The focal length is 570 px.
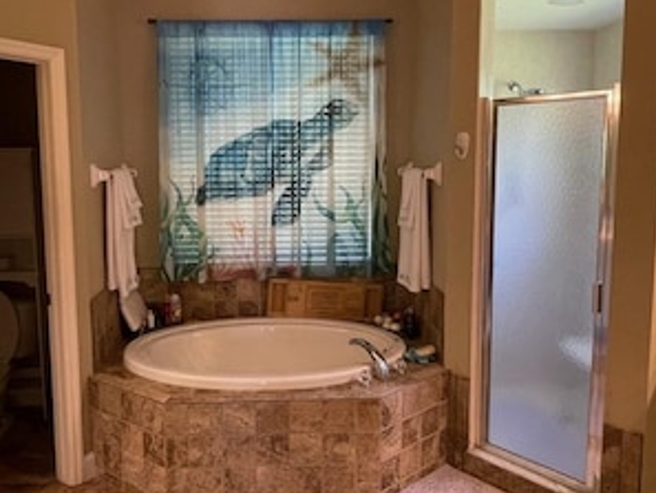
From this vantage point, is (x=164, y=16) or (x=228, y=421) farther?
(x=164, y=16)

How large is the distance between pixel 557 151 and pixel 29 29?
2.42m

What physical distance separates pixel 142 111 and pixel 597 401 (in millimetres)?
2883

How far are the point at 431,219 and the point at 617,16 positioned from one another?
1.88 metres

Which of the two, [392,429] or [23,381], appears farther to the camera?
[23,381]

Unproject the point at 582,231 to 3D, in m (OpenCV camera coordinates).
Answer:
(1.12, -0.08, 2.62)

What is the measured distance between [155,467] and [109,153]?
1657 mm

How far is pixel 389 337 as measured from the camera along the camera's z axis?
331cm

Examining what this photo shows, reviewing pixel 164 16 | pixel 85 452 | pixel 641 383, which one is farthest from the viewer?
pixel 164 16

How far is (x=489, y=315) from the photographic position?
2.91m

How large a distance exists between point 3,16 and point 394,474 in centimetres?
268

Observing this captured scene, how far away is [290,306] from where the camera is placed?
3.67 m

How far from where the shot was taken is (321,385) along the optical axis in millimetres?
2747

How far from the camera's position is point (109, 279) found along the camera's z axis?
10.1 ft

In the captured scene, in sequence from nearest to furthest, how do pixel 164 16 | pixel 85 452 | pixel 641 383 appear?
pixel 641 383 < pixel 85 452 < pixel 164 16

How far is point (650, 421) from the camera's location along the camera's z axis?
237 cm

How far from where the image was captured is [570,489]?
2.66 metres

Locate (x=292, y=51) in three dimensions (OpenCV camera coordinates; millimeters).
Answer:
(-227, -1200, 3468)

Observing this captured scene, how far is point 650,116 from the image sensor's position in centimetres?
223

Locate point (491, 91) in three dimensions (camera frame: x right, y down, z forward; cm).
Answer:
(78, -75, 280)

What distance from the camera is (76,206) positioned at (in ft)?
8.82

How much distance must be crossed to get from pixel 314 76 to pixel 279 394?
193cm

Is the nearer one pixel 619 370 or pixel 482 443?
pixel 619 370
